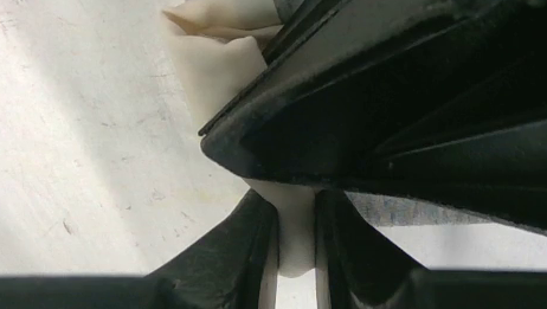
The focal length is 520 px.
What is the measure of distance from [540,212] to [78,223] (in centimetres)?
13.4

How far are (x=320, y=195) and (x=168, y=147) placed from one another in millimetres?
48

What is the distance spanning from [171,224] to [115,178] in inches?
0.97

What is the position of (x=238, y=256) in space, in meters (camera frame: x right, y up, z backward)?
(-0.006, -0.017, -0.087)

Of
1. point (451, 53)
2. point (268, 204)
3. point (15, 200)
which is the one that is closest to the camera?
point (451, 53)

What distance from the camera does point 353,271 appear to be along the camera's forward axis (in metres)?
0.078

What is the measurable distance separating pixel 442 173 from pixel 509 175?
0.012 meters

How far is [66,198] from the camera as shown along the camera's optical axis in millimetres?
159

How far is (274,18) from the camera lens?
0.116 m

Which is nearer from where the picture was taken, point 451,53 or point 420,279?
point 420,279

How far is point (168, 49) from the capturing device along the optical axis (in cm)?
11.9

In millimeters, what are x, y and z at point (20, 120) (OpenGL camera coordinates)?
(-66, 9, -139)

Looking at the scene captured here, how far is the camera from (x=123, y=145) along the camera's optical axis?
0.474 ft

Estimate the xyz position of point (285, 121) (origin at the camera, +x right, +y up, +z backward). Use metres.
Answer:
(0.002, 0.006, -0.093)

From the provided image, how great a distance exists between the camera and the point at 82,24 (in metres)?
0.119

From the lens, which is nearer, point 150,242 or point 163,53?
point 163,53

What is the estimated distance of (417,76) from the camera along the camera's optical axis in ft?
0.253

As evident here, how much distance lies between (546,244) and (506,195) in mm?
101

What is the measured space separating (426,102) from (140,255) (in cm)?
12.6

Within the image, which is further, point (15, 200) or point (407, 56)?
point (15, 200)

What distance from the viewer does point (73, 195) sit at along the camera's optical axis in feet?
0.520

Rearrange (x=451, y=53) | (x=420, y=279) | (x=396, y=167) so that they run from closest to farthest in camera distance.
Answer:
(x=420, y=279), (x=451, y=53), (x=396, y=167)

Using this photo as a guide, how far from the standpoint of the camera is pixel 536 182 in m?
0.088
